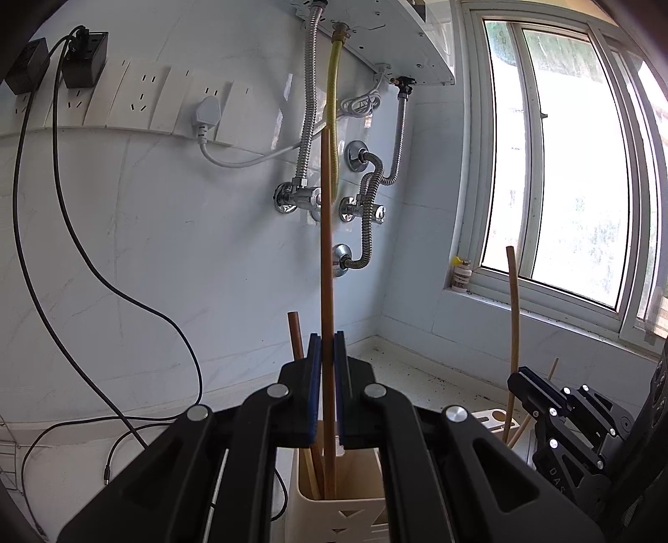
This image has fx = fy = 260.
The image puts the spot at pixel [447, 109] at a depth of 50.4 cm.
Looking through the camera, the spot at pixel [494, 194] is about 54.4 cm away.
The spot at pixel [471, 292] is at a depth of 57.1 cm.
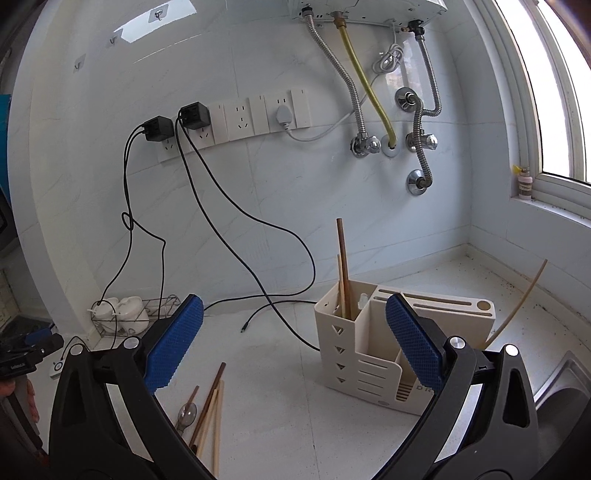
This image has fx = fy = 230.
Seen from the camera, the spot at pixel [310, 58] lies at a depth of 38.3 cm.
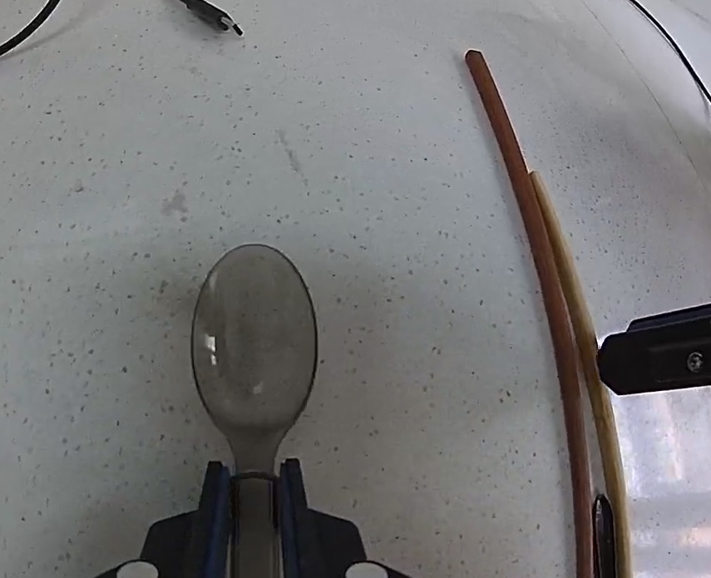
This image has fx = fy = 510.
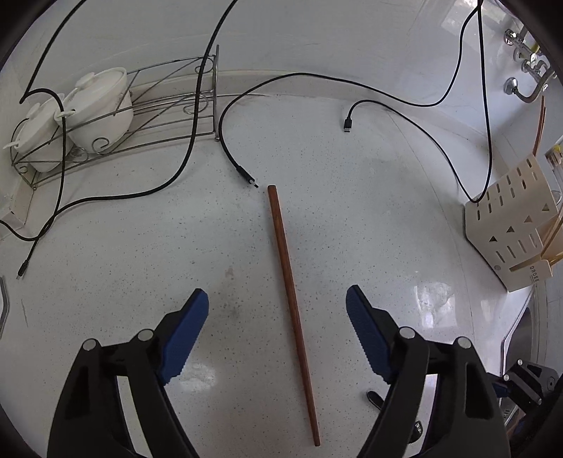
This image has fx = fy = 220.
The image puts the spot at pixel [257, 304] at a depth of 16.6 cm.
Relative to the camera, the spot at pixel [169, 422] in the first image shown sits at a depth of 28.7 cm.
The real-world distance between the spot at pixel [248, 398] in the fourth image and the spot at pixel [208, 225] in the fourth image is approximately 15.1 cm.
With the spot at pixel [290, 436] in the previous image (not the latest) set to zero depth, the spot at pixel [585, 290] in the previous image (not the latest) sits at 5.3 cm.
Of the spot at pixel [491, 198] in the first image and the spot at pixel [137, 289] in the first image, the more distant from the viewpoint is the spot at pixel [491, 198] in the first image.
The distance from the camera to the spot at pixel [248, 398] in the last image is 13.6 cm.
